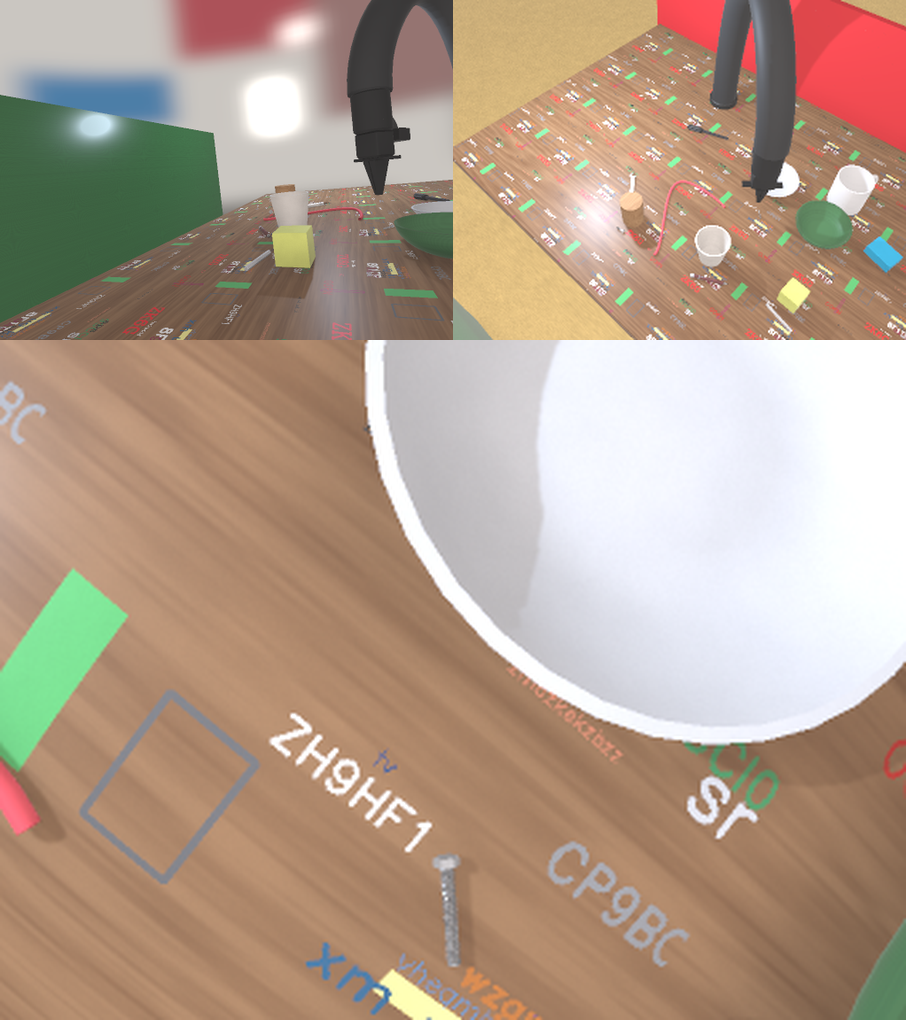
The camera sees the bowl at (669,426) at a depth of 15.4cm.
The bowl at (669,426) and the bolt at (449,906) sit about 11.1cm from each other.
From the lens, the bolt at (449,906) is about 15.4cm away.
The distance between the lens and pixel (11,461) is 14.4cm.
